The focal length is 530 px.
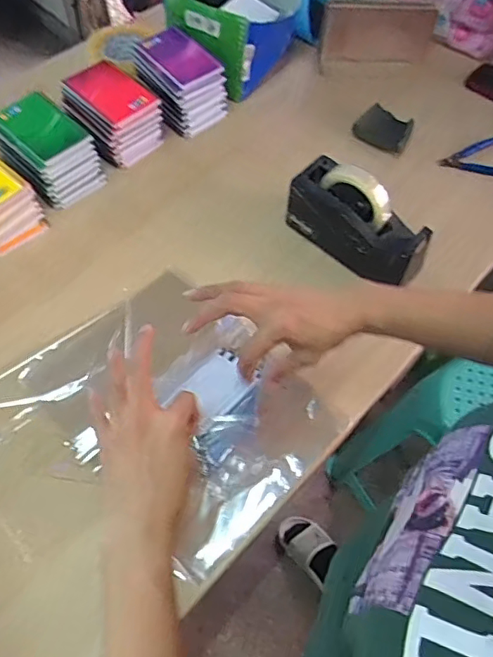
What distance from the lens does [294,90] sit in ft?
3.416

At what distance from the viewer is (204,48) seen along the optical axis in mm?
920

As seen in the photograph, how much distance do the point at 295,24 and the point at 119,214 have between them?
1.813 feet

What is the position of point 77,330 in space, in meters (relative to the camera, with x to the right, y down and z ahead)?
(-0.230, 0.002, 0.722)

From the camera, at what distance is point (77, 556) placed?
604 millimetres

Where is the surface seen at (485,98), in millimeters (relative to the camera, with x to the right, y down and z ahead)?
(495, -478, 1065)

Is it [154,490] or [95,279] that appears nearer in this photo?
[154,490]

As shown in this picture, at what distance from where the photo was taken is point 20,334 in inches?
27.86

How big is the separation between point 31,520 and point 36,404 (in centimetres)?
14.1

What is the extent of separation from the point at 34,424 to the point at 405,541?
51.6 centimetres

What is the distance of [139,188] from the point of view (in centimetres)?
88.1

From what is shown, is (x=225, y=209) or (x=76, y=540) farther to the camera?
(x=225, y=209)

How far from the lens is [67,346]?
2.341ft

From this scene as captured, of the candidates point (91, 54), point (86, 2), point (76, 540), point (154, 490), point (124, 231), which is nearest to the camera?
point (154, 490)

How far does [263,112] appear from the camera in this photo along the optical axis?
998 millimetres

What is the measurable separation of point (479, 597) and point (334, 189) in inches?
23.90

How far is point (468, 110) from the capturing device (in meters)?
1.049

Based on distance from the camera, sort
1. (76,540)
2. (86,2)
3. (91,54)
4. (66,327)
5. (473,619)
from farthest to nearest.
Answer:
1. (86,2)
2. (91,54)
3. (66,327)
4. (76,540)
5. (473,619)

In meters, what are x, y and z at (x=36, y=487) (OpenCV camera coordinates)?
(-0.248, 0.187, 0.634)

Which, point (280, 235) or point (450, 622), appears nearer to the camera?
point (450, 622)

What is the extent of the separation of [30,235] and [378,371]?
0.560m

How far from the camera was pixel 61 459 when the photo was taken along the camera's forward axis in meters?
0.646

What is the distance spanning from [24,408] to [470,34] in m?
1.121
